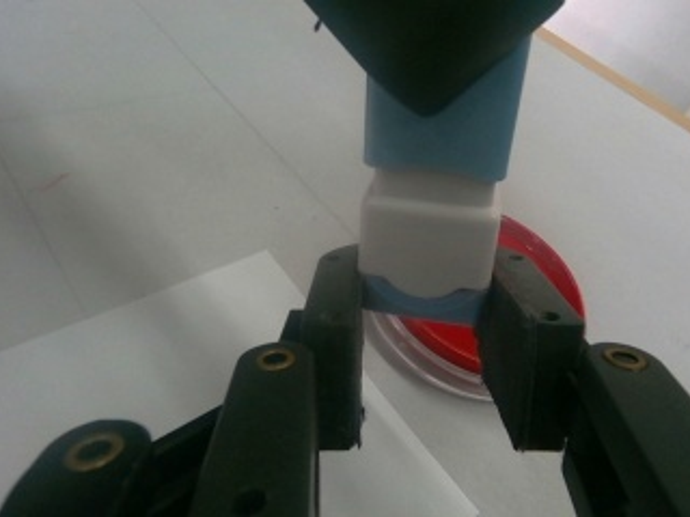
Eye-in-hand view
Can you see whether the surface at 380,285 or the surface at 531,255 is farther from the camera?
the surface at 531,255
Along the viewing direction, how far away is the surface at 214,197 (centimeters)? No need to be exact. Write numbers in words.
eighteen centimetres
Tell me the depth offset from the surface at 95,455 to the surface at 397,494. Report lengths in centimeters. No need to be exact. Write numbers in words.
seven centimetres
Quick one: the surface at 505,87 nearer the lens than the surface at 134,283? (Y/N)
Y
Next, the distance between the surface at 214,197 and the surface at 397,494. Report lengths in centimeters. No need to be exact. Write numbers in words.
twelve centimetres
